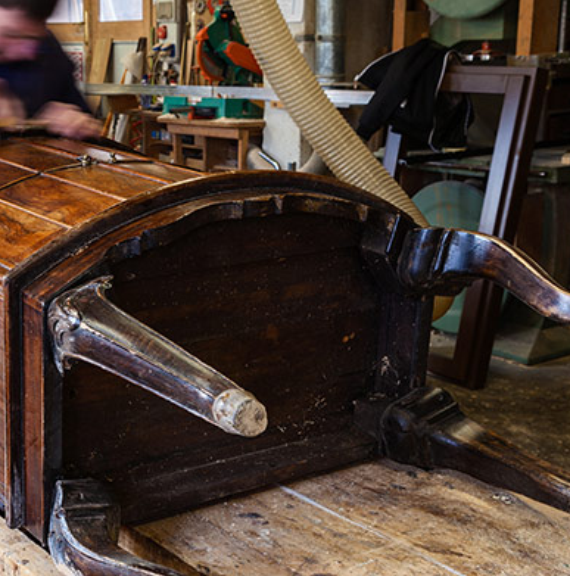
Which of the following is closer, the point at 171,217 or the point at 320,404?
the point at 171,217

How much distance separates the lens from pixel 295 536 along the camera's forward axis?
3.97 feet

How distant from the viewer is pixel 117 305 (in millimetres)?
1148

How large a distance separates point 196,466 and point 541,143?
498 centimetres

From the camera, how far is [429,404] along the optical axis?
1.43 m

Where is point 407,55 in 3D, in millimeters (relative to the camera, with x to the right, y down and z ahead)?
(488, -928, 3948)

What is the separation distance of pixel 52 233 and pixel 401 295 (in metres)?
0.50

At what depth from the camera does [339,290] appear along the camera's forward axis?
4.54ft

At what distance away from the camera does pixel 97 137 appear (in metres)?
1.82

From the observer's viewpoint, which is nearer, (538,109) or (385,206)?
(385,206)

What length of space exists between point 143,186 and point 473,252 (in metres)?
0.45

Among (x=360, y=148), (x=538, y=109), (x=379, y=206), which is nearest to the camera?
(x=379, y=206)

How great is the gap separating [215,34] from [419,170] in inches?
84.4

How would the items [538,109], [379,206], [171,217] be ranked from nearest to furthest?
[171,217], [379,206], [538,109]

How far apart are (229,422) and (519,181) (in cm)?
315

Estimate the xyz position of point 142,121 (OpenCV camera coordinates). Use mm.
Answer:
(-980, -1140, 6741)

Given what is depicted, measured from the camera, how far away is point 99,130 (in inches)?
74.3

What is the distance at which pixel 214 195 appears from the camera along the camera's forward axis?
1.20m

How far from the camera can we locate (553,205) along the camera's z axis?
4439 mm

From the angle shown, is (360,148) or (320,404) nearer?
(320,404)

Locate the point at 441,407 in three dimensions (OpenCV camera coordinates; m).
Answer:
(0.23, 0.17, 1.43)

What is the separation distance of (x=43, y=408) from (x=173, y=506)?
0.81ft

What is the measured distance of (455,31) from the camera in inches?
191
